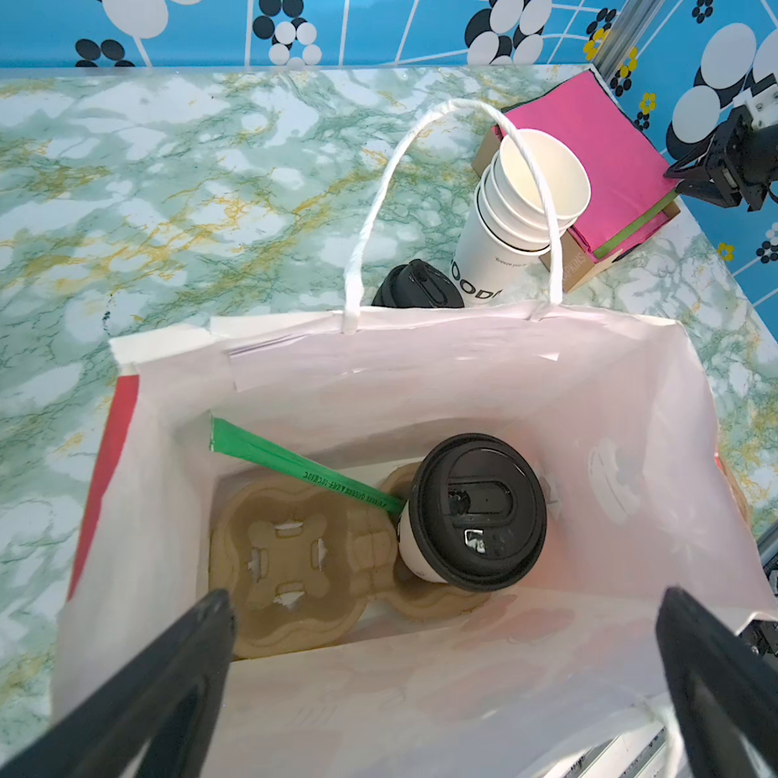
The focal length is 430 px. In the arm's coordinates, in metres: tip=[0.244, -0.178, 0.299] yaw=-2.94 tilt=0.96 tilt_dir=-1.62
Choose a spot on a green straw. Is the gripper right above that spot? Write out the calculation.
Green straw: at (237, 441)
Spot straight below the gripper: (317, 597)
Error right in the image ≈ -0.057 m
Error up in the image ≈ 0.060 m
Image right, in the arm's axes = (cos(yaw), sin(yaw)) = (cos(-2.94), sin(-2.94)) = (-0.980, -0.200)
Image up, in the arm's axes = (-sin(yaw), cos(yaw)) = (0.200, -0.980)
Move = error right × image right + error up × image up = -0.057 × (-0.980, -0.200) + 0.060 × (0.200, -0.980) = (0.068, -0.047) m
New position = tip + move = (0.244, -0.178) + (0.068, -0.047) = (0.312, -0.225) m
Length of the move = √(0.068² + (-0.047)²) = 0.083 m
Lined up (within 0.02 m)? 0.083 ≥ 0.02, so no
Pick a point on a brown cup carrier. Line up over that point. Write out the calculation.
Brown cup carrier: at (302, 546)
Spot straight below the gripper: (317, 597)
Error right in the image ≈ -0.015 m
Error up in the image ≈ 0.033 m
Image right, in the arm's axes = (cos(yaw), sin(yaw)) = (cos(-2.94), sin(-2.94)) = (-0.980, -0.200)
Image up, in the arm's axes = (-sin(yaw), cos(yaw)) = (0.200, -0.980)
Move = error right × image right + error up × image up = -0.015 × (-0.980, -0.200) + 0.033 × (0.200, -0.980) = (0.021, -0.029) m
New position = tip + move = (0.244, -0.178) + (0.021, -0.029) = (0.265, -0.207) m
Length of the move = √(0.021² + (-0.029)²) = 0.036 m
Lined up already (within 0.02 m)? 0.036 ≥ 0.02, so no
